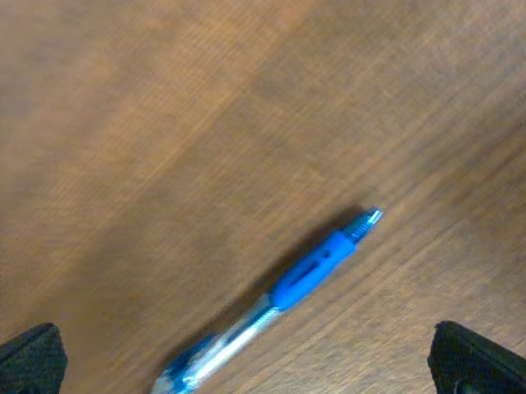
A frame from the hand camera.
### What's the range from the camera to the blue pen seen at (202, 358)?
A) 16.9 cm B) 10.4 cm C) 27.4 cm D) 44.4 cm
A) 16.9 cm

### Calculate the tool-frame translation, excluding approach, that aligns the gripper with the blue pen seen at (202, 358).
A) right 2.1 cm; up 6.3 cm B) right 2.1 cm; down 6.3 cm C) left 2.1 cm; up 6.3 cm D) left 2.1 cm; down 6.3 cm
D) left 2.1 cm; down 6.3 cm

